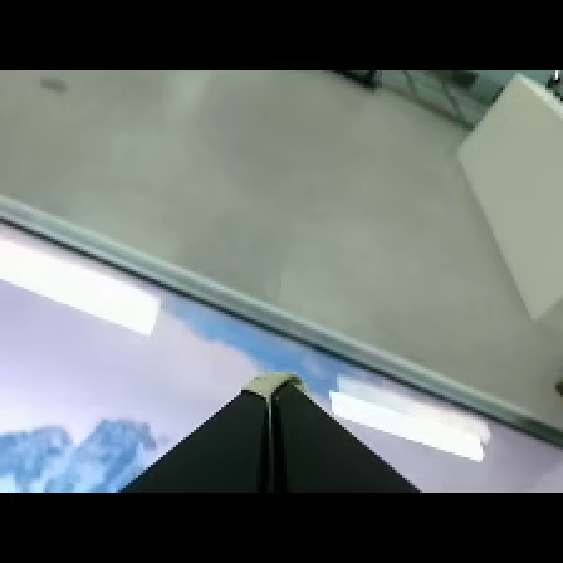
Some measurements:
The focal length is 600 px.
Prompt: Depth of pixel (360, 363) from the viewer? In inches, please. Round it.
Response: 43in

